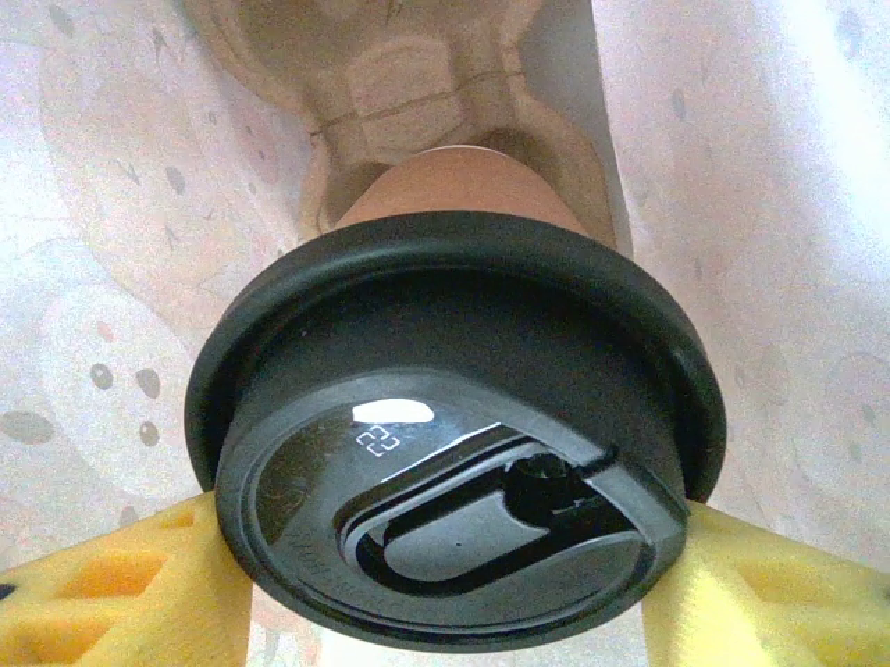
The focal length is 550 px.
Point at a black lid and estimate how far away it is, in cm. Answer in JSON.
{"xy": [455, 424], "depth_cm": 7.0}
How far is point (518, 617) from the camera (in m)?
0.089
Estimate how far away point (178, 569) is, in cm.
6.9
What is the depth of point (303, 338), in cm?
7.4
